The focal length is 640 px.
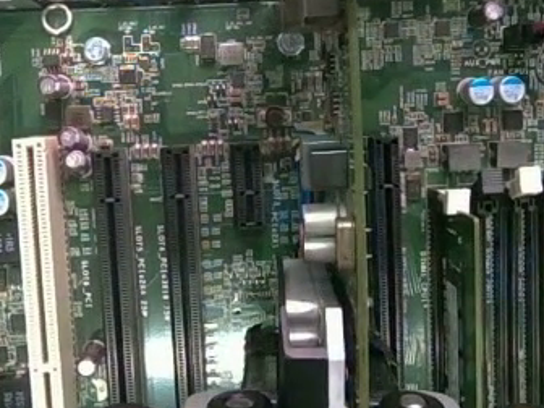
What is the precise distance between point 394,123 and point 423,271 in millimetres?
47

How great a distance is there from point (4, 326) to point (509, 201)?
15.9 cm

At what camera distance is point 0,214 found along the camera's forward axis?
7.43 inches

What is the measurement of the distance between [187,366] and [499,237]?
0.344 feet

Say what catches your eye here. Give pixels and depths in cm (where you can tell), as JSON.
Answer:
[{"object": "memory stick", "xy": [457, 289], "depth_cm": 18.3}, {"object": "green motherboard", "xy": [182, 81], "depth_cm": 19.1}, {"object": "gpu", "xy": [331, 323]}]

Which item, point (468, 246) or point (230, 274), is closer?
point (468, 246)

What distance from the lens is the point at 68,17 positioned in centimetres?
18.6

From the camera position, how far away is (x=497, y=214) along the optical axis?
0.645ft

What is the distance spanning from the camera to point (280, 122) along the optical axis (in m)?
0.194

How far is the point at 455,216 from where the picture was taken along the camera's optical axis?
18.1cm

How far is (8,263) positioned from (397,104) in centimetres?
12.8

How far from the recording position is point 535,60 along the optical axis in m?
0.194

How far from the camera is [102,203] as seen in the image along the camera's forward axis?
192mm

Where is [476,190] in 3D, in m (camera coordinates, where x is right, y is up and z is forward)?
(0.059, 0.004, 0.185)

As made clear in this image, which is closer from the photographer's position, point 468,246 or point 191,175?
point 468,246

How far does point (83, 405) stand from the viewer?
201 mm

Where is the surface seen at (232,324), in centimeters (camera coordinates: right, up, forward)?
(-1.2, -3.7, 20.2)
